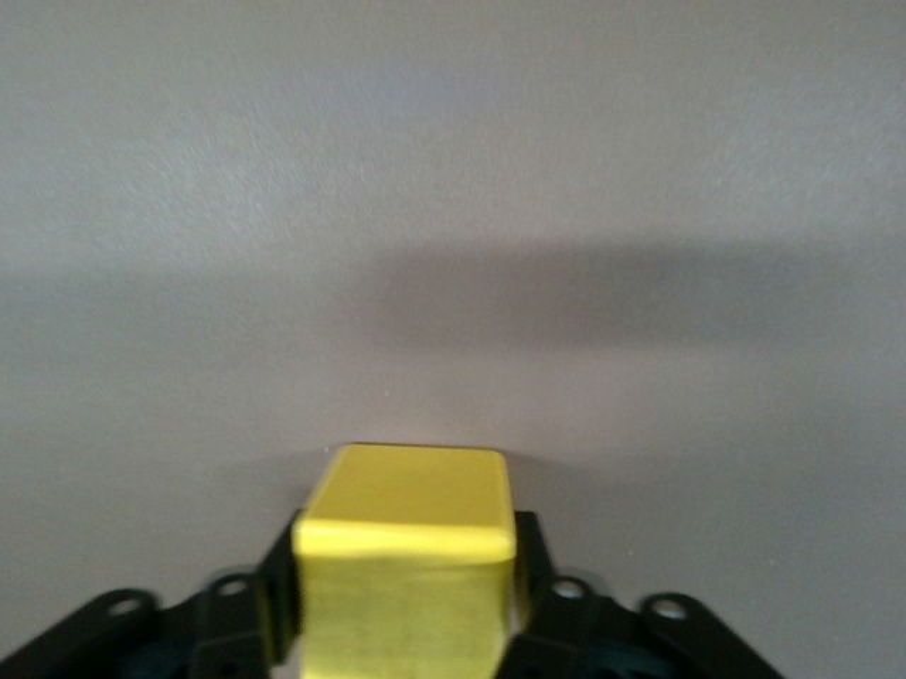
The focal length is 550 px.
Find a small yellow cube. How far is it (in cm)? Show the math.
Location: (404, 536)
Edge pixels: (297, 561), (513, 561)
Size in the image = 513 - 297 = 216 px
True size: about 4.9 cm
Distance = focal length * true size / size in the image = 550 * 4.9 / 216 = 12.5 cm
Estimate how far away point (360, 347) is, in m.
0.16
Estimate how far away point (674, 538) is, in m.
0.17
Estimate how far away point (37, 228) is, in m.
0.16
